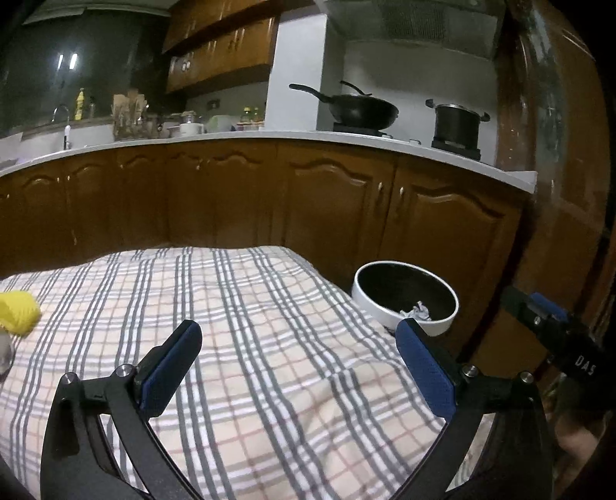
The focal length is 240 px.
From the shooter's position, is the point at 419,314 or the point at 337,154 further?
the point at 337,154

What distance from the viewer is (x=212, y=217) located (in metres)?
1.18

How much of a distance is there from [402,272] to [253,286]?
305mm

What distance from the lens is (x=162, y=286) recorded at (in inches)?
14.06

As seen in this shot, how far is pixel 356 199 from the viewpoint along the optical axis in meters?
0.77

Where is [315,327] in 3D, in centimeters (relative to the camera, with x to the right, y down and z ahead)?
(2.7, 10.2, 31.6)

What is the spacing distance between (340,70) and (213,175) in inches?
37.22

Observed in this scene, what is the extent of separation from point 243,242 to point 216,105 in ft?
4.48

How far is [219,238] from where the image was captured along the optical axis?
1.21 meters

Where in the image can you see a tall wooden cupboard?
(558, 154)

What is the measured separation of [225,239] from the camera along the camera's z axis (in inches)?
46.58

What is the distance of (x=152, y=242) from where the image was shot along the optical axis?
1.39m

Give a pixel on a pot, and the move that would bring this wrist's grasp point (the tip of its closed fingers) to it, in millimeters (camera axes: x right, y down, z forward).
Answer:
[458,123], offset (621, -532, 520)

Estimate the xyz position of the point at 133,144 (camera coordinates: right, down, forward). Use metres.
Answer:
(-0.965, -0.648, 1.051)

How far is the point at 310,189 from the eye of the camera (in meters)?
0.85

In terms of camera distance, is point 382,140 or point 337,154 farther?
point 337,154

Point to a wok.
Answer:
(362, 110)

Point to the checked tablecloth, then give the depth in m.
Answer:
(250, 308), 0.340 m

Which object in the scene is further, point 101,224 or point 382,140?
point 101,224

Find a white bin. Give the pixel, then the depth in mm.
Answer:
(369, 304), 340 mm

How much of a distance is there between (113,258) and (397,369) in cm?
69.7

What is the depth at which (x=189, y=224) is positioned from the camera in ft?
4.34
